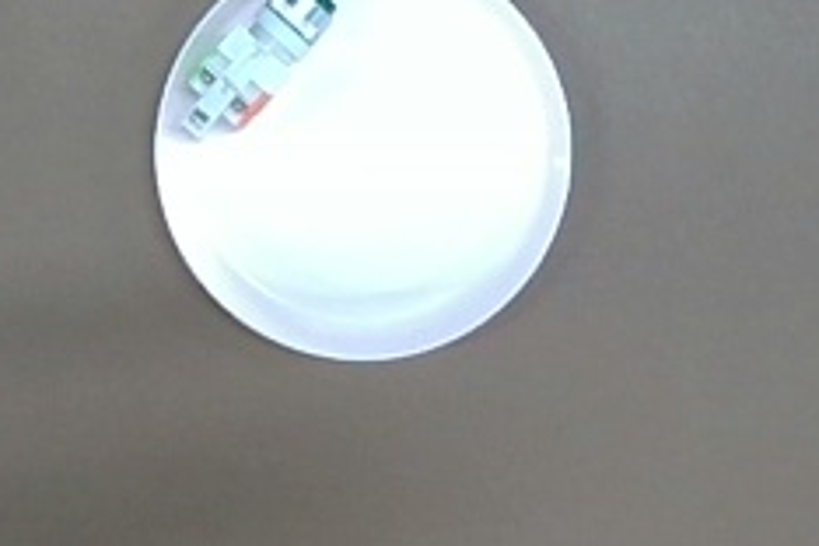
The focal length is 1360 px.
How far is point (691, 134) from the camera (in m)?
0.613
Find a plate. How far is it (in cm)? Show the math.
Pixel: (365, 225)
Endpoints: (155, 152), (568, 152)
Size in the image = 568 − 155 = 413 px
Real size ≈ 18.3 cm
Distance from the camera = focal length × real size ÷ size in the image = 1360 × 18.3 ÷ 413 = 60.3 cm
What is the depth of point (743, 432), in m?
0.630
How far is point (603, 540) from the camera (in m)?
0.637
